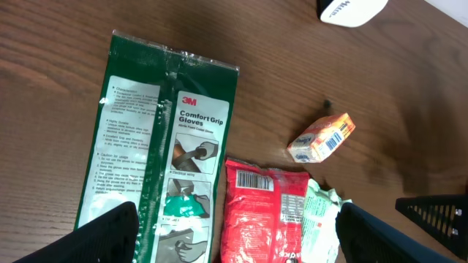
[request] What is the lateral distance, with direction, from the gripper tips to the green glove pack at (168,93)?
A) left 2.8 inches B) right 2.8 inches
[reply] A) left 2.8 inches
[request] How far are the fingers' ends from the small orange box at (320,139)?
A) 5.6 inches B) 8.2 inches
[reply] B) 8.2 inches
[request] how far ahead of the gripper tips is the green glove pack at (168,93) along its axis
A) 2.4 inches B) 4.1 inches C) 6.9 inches
[reply] C) 6.9 inches
